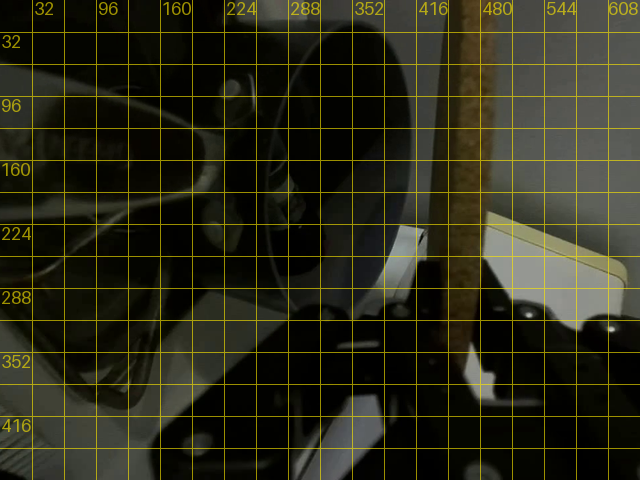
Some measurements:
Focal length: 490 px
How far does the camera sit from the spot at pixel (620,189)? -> 15.7 inches
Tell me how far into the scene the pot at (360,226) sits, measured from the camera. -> 13.7 inches
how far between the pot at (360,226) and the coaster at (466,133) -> 9.0 inches
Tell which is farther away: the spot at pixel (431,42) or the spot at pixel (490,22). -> The spot at pixel (431,42)
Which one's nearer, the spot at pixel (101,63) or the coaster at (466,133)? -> The coaster at (466,133)
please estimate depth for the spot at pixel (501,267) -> 15.7 inches
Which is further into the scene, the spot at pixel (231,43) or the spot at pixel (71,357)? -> The spot at pixel (71,357)
